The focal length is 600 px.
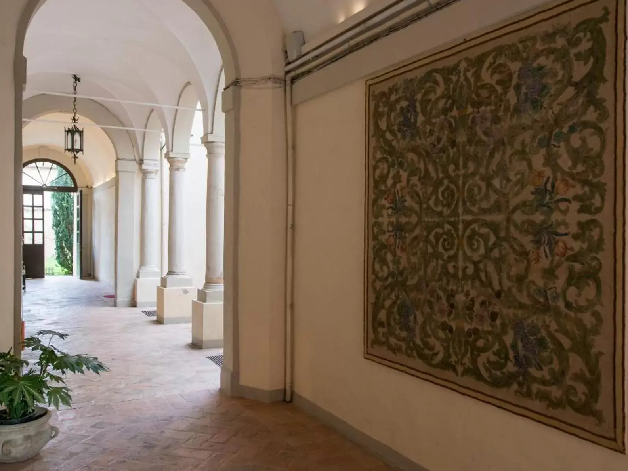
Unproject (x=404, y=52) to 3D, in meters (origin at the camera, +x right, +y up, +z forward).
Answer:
(0.62, 1.24, 4.03)

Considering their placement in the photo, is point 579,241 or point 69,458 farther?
point 69,458

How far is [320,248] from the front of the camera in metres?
5.20

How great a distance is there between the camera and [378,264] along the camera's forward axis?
14.1 ft

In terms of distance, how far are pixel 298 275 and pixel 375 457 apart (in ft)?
5.97

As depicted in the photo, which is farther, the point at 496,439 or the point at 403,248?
the point at 403,248

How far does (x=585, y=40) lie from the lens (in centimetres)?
270

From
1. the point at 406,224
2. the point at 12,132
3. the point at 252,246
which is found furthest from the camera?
the point at 252,246

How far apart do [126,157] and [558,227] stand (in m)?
11.9

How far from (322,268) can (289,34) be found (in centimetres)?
225

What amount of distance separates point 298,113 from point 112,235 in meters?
14.6

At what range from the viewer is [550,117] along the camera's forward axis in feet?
9.48

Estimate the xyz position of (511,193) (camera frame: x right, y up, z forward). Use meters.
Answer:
(1.04, 0.22, 3.12)

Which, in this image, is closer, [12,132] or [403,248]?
[403,248]

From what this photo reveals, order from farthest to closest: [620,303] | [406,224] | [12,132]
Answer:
[12,132] > [406,224] > [620,303]

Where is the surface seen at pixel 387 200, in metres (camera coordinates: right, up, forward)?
(0.52, 0.25, 4.21)

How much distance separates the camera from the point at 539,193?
295 cm

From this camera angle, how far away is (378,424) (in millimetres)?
4403

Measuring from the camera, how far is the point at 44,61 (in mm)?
10483

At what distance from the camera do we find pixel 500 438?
328 centimetres

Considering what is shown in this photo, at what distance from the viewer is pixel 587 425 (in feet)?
8.91

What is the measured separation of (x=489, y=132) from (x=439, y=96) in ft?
1.79

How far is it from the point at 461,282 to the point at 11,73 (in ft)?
12.8
